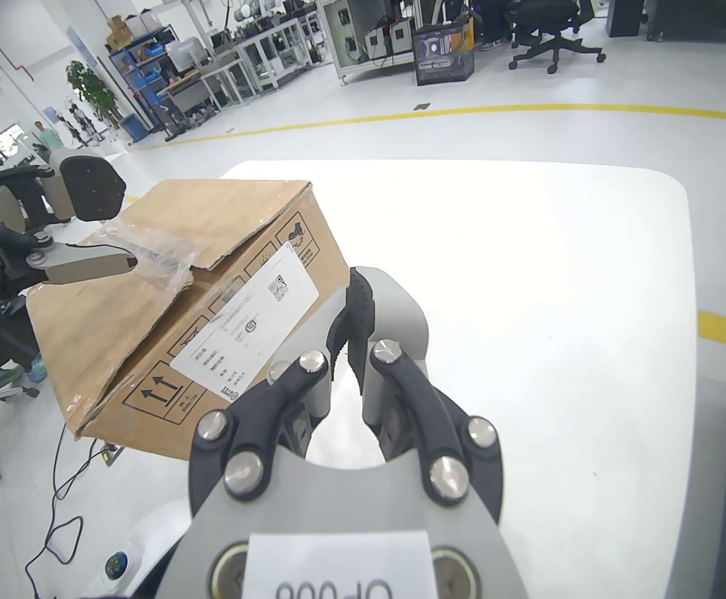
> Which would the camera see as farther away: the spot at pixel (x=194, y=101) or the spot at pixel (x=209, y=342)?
the spot at pixel (x=194, y=101)
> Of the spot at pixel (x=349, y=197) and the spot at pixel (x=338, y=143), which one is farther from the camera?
the spot at pixel (x=338, y=143)
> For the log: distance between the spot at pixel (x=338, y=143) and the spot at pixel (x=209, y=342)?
about 2401mm
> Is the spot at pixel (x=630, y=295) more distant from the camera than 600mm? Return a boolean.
false
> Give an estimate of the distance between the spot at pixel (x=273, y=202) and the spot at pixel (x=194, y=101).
about 6111mm
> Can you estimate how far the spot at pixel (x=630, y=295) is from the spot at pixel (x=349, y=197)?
about 430mm
